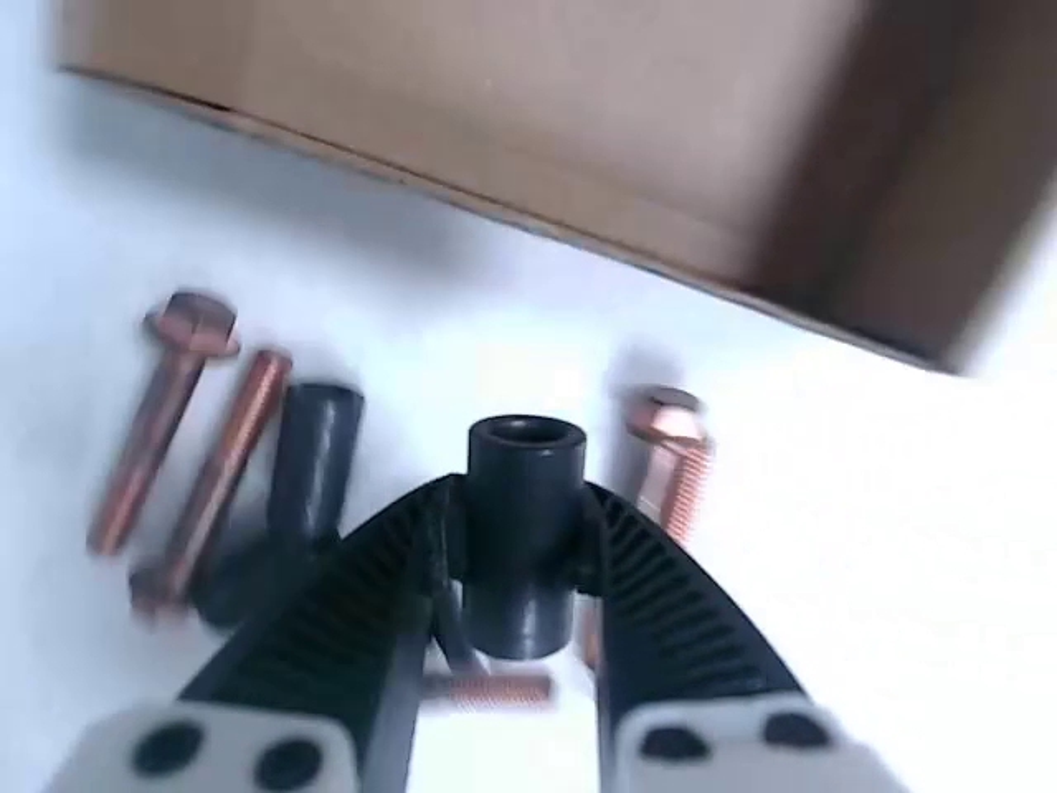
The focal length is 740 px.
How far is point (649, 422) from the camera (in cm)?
16.8
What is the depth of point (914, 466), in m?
0.18
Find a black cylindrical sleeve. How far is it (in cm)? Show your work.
Pixel: (526, 456)
Opposite edges: (513, 660), (530, 414)
Size in the image = sqrt((530 - 513)^2 + (660 - 414)^2) = 247 px
Real size ≈ 4.3 cm
Depth = focal length * real size / size in the image = 740 * 4.3 / 247 = 12.9 cm
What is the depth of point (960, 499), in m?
0.18
